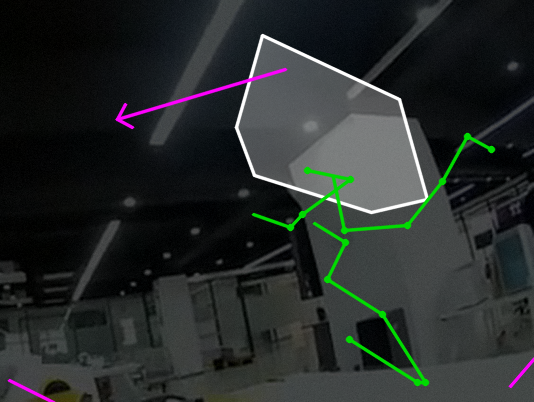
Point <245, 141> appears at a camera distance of 3.83 m.
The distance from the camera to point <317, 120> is 3.71 m.
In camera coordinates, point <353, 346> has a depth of 3.49 m.
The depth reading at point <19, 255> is 4.53 m.
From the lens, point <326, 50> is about 2.87 m away.
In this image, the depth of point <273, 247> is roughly 5.96 m.
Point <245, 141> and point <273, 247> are 2.49 m apart.
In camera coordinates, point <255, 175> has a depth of 4.25 m.
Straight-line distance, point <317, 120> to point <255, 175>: 0.95 m.
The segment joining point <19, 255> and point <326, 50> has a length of 4.47 m.
